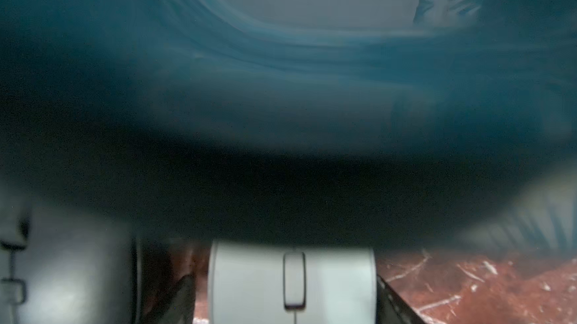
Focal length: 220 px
Q1. Tell me the gap between the fingertips and the black mouse at (70, 290). Use a full sentence.
A1. The black mouse at (70, 290) is located 7.0cm from the end effector's fingertips.

Q2. Please tell me the depth of the white mouse at (290, 300) as seen from the camera. Use a full sentence.
A2. The depth of the white mouse at (290, 300) is 6.9cm.

